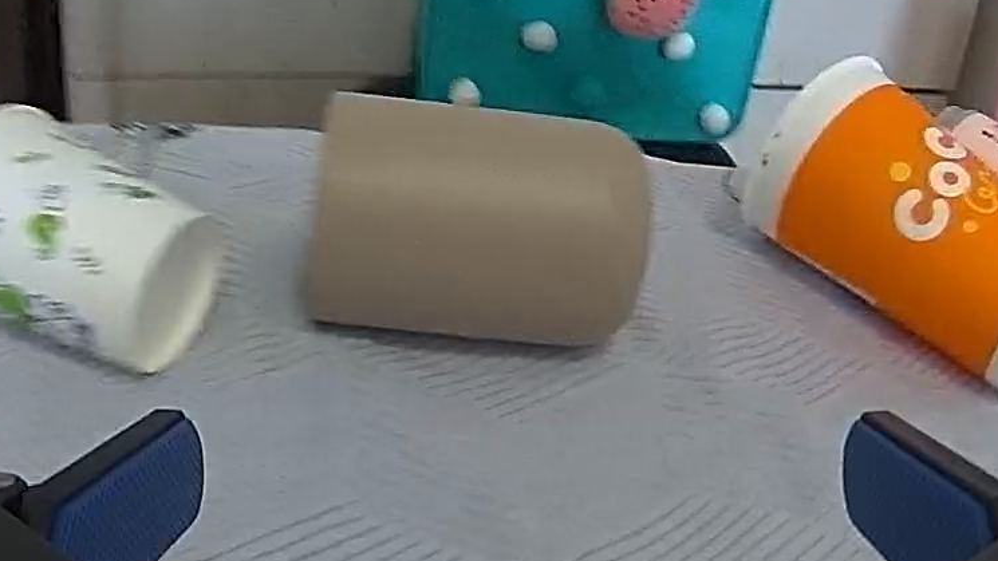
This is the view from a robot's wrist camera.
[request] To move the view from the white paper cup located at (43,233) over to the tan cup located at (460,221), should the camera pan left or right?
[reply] Right.
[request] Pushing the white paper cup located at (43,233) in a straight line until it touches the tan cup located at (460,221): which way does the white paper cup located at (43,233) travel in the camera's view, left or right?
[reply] Right.
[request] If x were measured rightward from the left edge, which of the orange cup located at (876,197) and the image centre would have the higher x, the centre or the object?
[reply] The object.
